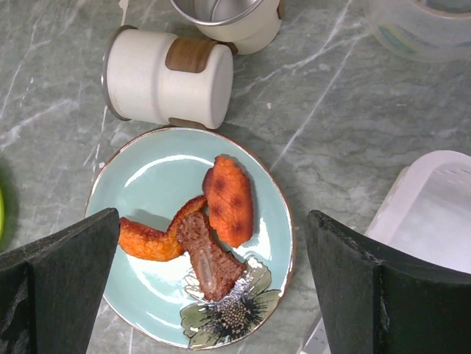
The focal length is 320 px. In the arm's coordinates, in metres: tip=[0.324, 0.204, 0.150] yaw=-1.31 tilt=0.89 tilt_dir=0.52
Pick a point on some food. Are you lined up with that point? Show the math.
Food: at (218, 269)
Where the gripper would land, going straight down: (262, 195)
Gap right in the image ≈ -0.037 m
Gap up in the image ≈ -0.065 m
Image right, in the arm's axes = (cos(yaw), sin(yaw)) = (cos(-1.31), sin(-1.31)) = (0.258, -0.966)
Image up, in the arm's axes = (-sin(yaw), cos(yaw)) = (0.966, 0.258)
Move = gap right × image right + gap up × image up = -0.037 × (0.258, -0.966) + (-0.065) × (0.966, 0.258) = (-0.072, 0.019) m
Target = tip + move = (0.324, 0.204) + (-0.072, 0.019) = (0.252, 0.223) m
Distance to move = √((-0.072)² + 0.019²) = 0.074 m
Lined up (within 0.02 m)? 0.074 ≥ 0.02, so no
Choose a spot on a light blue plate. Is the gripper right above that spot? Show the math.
Light blue plate: at (151, 175)
Where the gripper would land, going straight down: (262, 195)
Gap right in the image ≈ -0.105 m
Gap up in the image ≈ 0.017 m
Image right, in the arm's axes = (cos(yaw), sin(yaw)) = (cos(-1.31), sin(-1.31)) = (0.258, -0.966)
Image up, in the arm's axes = (-sin(yaw), cos(yaw)) = (0.966, 0.258)
Move = gap right × image right + gap up × image up = -0.105 × (0.258, -0.966) + 0.017 × (0.966, 0.258) = (-0.011, 0.106) m
Target = tip + move = (0.324, 0.204) + (-0.011, 0.106) = (0.313, 0.310) m
Distance to move = √((-0.011)² + 0.106²) = 0.107 m
Lined up (within 0.02 m)? 0.107 ≥ 0.02, so no
